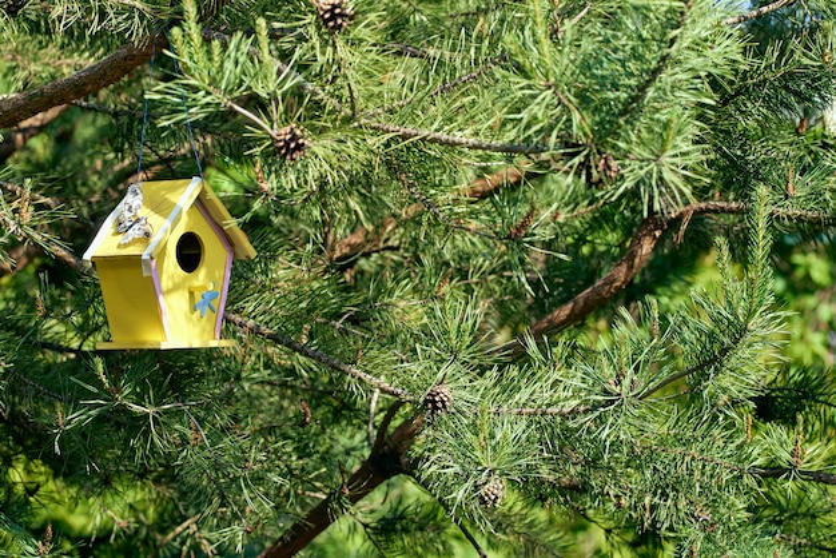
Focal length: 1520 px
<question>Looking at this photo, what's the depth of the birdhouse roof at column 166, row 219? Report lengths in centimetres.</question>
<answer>roughly 167.4 centimetres</answer>
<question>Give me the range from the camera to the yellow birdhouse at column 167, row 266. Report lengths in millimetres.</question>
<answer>roughly 1700 millimetres</answer>
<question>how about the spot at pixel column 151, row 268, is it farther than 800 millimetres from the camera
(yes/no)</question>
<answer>yes</answer>
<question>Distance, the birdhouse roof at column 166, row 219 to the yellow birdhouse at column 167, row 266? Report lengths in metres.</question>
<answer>roughly 0.057 metres</answer>
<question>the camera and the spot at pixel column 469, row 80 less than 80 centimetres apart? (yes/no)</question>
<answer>no</answer>
